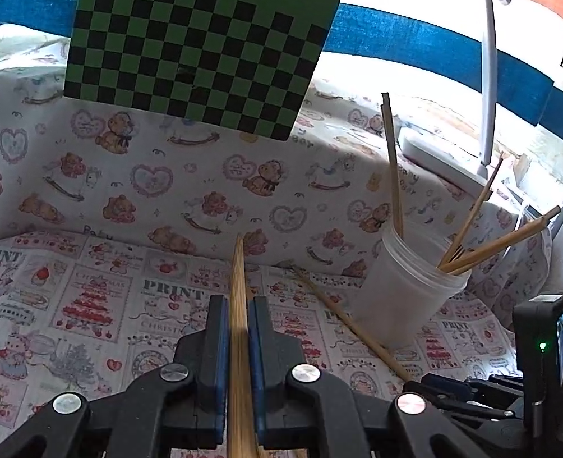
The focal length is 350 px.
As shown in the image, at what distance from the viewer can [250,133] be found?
27.2 cm

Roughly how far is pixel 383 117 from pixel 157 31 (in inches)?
7.98

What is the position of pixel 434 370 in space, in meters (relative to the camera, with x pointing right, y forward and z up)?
(0.167, 0.320, -0.148)

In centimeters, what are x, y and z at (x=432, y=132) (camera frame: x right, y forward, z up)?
(22.1, 45.2, 13.5)

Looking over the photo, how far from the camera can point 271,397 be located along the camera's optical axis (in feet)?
0.248

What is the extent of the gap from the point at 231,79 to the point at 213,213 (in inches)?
5.11

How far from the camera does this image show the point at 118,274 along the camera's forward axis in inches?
10.84

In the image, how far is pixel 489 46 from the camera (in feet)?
0.994

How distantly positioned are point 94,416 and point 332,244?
321 mm

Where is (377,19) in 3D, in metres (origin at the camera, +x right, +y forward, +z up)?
(0.121, 0.340, 0.241)

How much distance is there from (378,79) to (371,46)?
0.043 meters

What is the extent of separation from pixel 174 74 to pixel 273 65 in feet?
0.226

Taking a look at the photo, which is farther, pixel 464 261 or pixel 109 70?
pixel 464 261

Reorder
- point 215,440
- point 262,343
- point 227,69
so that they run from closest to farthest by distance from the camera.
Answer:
point 215,440, point 262,343, point 227,69

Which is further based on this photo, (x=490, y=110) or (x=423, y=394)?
(x=490, y=110)

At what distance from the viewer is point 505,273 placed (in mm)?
465

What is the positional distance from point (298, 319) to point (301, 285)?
0.163 ft

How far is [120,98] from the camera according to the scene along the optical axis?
21.1 cm

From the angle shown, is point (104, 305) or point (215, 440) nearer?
point (215, 440)

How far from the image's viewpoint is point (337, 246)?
0.372 m

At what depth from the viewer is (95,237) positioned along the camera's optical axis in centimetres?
29.3

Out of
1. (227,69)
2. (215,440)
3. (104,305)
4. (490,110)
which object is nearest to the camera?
(215,440)

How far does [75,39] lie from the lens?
0.573ft
